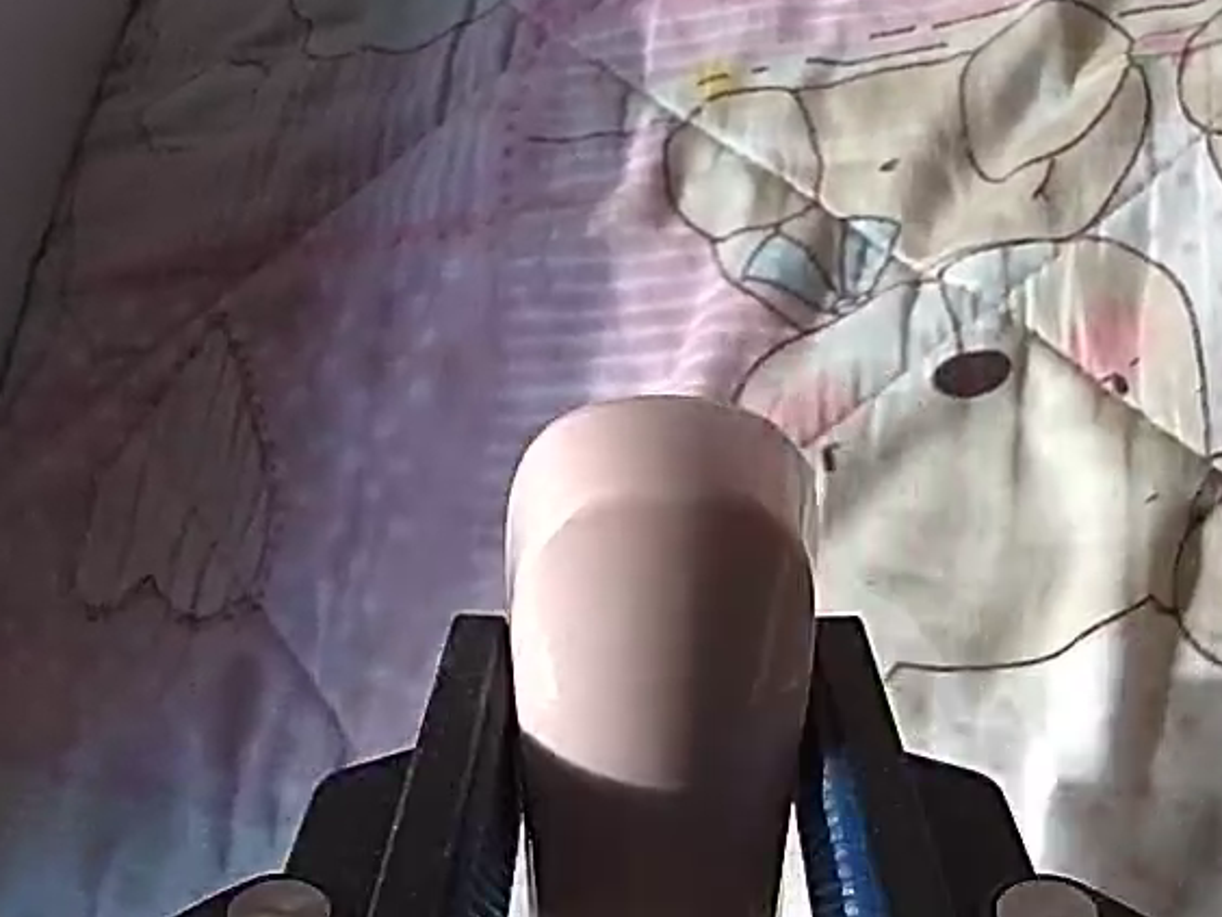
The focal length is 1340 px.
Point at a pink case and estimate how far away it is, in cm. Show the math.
Pixel: (655, 720)
Edges: (516, 720), (804, 720)
Size in the image = 804 − 516 = 288 px
Actual size ≈ 2.3 cm
Distance = focal length × actual size ÷ size in the image = 1340 × 2.3 ÷ 288 = 10.7 cm
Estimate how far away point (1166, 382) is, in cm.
19.2
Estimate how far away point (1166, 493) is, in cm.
18.4
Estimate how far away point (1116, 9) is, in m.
0.224
